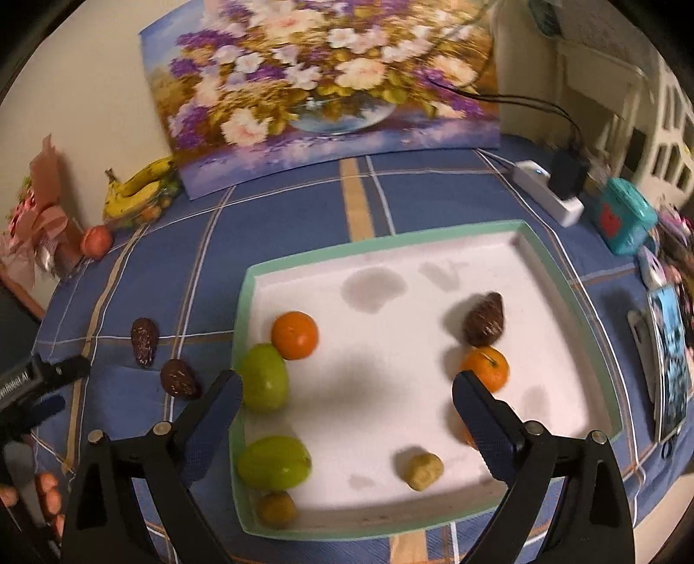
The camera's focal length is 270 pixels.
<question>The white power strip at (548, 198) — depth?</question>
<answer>around 264 millimetres</answer>
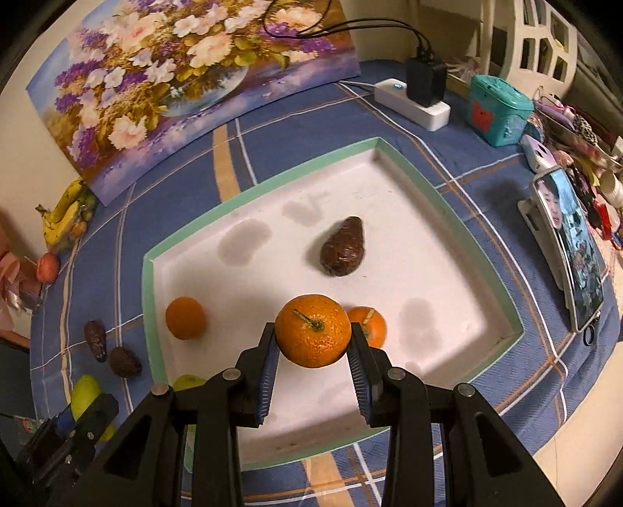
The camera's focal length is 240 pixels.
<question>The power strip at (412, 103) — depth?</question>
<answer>around 243 millimetres</answer>
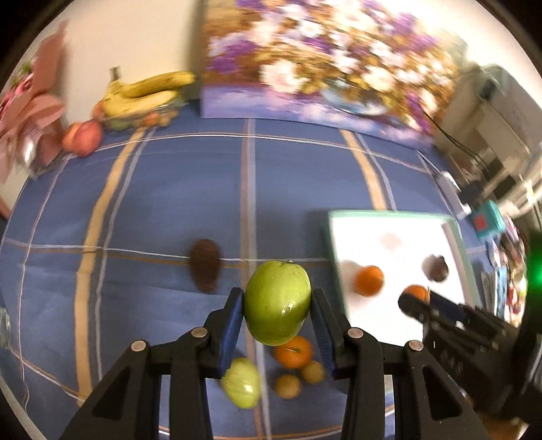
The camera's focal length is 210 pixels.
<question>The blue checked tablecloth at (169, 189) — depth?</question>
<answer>around 263 millimetres</answer>
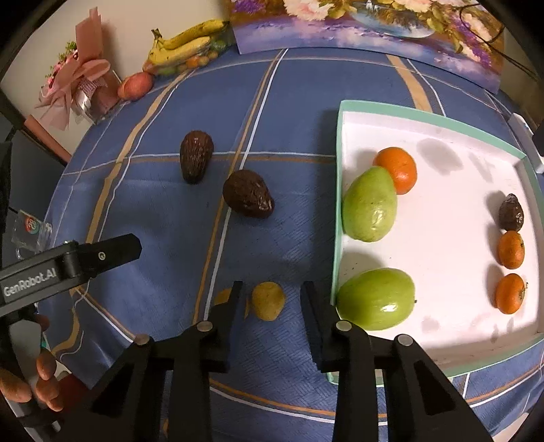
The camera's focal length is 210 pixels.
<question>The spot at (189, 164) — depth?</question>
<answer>around 188 millimetres</answer>
